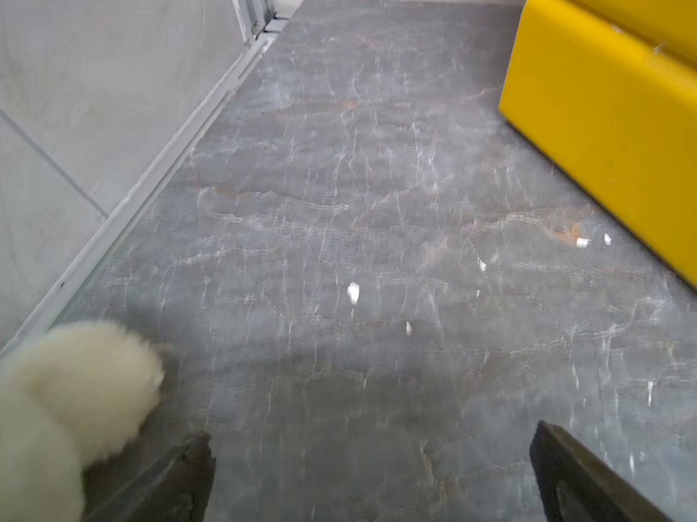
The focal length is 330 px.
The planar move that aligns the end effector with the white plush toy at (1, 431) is 4.0 inches to the left and 0.3 inches up.
